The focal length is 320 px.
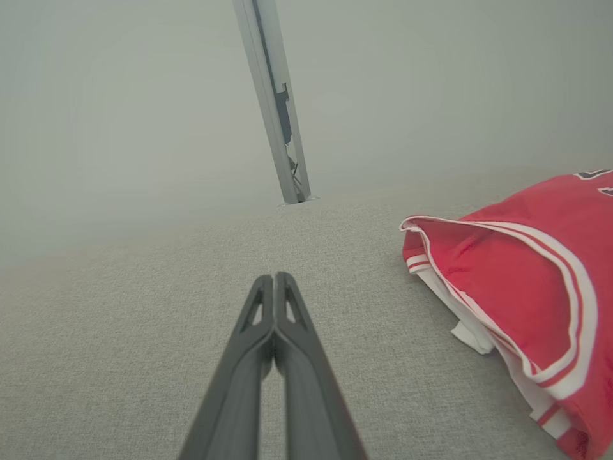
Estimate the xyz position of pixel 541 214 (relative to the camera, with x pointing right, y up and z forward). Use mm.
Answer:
(168, 10, 245)

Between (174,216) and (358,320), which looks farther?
(174,216)

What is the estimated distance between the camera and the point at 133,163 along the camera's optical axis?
0.72 metres

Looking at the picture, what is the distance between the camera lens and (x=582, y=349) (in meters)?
0.17

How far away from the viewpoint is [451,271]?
0.26 m

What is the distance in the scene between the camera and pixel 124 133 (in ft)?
2.28

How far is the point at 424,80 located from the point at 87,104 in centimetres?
71.9

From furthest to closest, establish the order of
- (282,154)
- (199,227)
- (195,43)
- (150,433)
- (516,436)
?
(282,154), (195,43), (199,227), (150,433), (516,436)

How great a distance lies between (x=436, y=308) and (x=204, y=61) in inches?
25.29

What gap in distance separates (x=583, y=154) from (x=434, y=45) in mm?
436

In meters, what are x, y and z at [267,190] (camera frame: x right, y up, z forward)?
(-0.098, 0.096, 0.786)

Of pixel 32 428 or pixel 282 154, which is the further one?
pixel 282 154

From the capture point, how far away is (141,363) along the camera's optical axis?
0.850 feet

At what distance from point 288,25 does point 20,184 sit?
0.74 meters

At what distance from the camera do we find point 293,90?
68.4cm

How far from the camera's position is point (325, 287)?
11.88 inches

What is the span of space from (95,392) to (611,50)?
1.01 m

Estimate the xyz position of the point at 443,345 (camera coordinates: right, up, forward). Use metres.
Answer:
(0.099, -0.085, 0.234)

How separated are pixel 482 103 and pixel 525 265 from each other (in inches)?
23.84

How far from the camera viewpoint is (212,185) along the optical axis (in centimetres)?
76.7

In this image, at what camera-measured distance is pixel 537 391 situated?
185 mm

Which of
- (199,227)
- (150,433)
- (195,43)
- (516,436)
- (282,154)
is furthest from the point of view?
(282,154)

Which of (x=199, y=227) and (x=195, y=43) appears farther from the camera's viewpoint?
(x=195, y=43)
